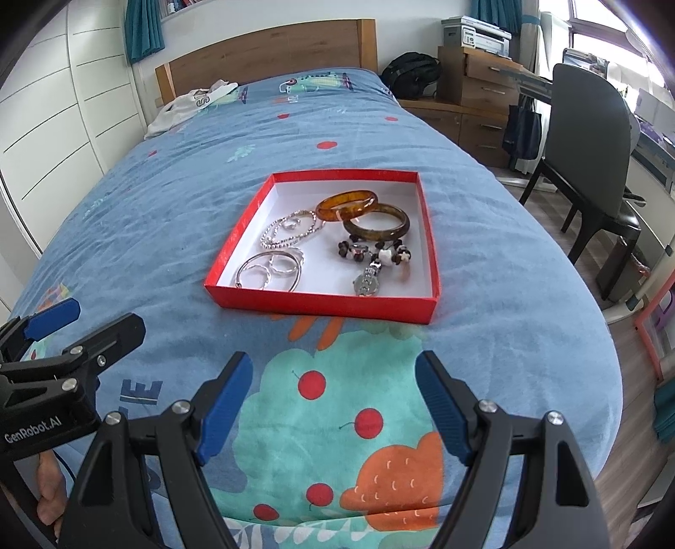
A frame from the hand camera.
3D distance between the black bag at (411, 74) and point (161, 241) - 160 centimeters
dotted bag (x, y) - can't see any dotted bag
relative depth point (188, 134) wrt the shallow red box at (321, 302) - 59 centimeters
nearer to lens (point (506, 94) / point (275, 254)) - point (275, 254)
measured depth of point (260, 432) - 16 centimeters
